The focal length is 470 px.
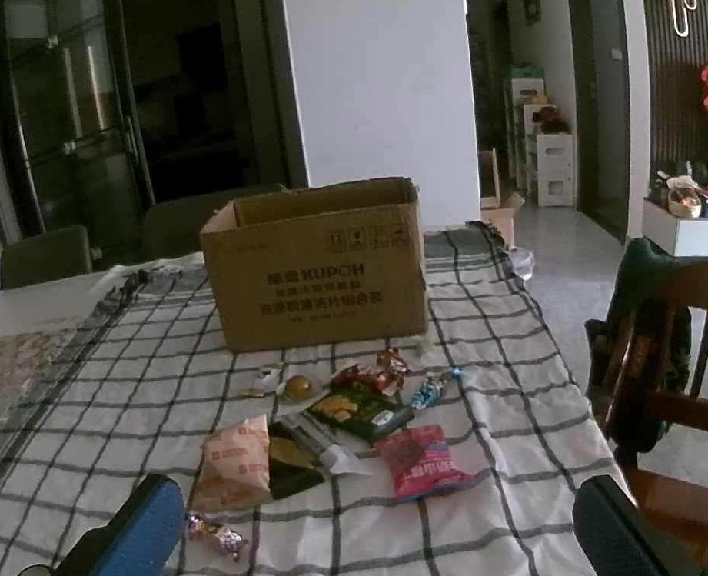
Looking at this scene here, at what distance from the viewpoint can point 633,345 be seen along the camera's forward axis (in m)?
0.520

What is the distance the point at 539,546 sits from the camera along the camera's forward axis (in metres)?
0.255

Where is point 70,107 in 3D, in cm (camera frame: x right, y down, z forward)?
(-125.3, -82.6, 172.0)

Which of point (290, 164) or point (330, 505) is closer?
point (330, 505)

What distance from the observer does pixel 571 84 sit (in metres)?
3.237

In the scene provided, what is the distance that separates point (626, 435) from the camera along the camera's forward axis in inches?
21.46

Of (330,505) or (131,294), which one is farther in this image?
(131,294)

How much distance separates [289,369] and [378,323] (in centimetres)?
11.1

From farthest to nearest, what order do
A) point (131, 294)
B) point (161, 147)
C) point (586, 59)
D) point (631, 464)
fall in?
point (586, 59) → point (161, 147) → point (131, 294) → point (631, 464)

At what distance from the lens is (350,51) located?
148.3 cm

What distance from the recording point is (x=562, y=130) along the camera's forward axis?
351.7 cm

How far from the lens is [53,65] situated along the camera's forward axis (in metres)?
1.640

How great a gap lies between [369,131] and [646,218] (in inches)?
66.94

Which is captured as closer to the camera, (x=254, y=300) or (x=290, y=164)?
(x=254, y=300)

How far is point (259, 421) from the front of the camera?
0.374 metres

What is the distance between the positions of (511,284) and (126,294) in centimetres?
65.7

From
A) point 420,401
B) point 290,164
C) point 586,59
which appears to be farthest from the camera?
point 586,59

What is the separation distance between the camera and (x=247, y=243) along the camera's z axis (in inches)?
19.28

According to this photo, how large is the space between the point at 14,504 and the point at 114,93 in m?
1.824

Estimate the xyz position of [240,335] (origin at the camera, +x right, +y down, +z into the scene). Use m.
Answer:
(-0.131, 0.054, 0.538)

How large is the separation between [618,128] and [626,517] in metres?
3.361

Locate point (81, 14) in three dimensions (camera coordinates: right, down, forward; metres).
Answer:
(-1.176, -1.202, 1.545)

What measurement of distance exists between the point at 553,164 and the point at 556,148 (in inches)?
5.32
